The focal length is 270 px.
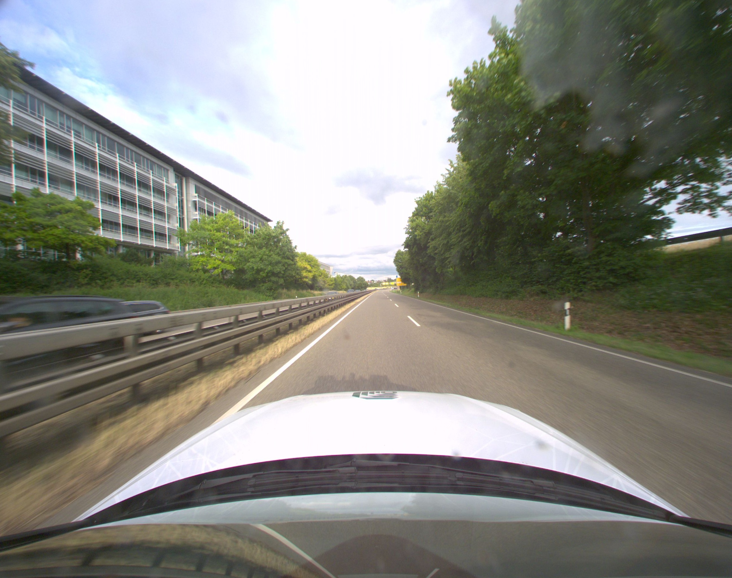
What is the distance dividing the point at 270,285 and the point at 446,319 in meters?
32.9

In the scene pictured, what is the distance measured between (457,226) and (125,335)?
88.4 ft

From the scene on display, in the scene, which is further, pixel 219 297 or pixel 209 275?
pixel 209 275

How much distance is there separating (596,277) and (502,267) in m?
11.3

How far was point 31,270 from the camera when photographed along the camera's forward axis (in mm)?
19301

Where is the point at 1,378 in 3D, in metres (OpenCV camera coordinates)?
(-3.27, 0.79, 2.42)

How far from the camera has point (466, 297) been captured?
2988 centimetres

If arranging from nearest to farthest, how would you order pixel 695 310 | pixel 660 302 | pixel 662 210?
pixel 695 310 < pixel 660 302 < pixel 662 210

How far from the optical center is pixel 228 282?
138 feet

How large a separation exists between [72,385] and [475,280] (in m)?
30.4

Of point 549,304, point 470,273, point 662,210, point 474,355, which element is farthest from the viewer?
point 470,273

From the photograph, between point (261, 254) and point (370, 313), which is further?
point (261, 254)

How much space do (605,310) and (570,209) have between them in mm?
4804

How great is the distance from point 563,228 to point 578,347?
11263 millimetres

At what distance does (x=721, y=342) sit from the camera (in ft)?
23.5

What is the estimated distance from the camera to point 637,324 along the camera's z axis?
984cm

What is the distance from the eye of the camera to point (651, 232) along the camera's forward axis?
11.6 m

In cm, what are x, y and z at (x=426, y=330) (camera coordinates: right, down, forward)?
(199, 154, 986)

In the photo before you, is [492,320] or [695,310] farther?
[492,320]

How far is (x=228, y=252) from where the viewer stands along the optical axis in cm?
4309

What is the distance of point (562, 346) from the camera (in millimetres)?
6849

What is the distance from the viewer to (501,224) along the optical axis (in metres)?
24.4

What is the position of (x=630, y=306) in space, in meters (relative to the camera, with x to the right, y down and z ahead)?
(10.20, 0.76, 10.78)
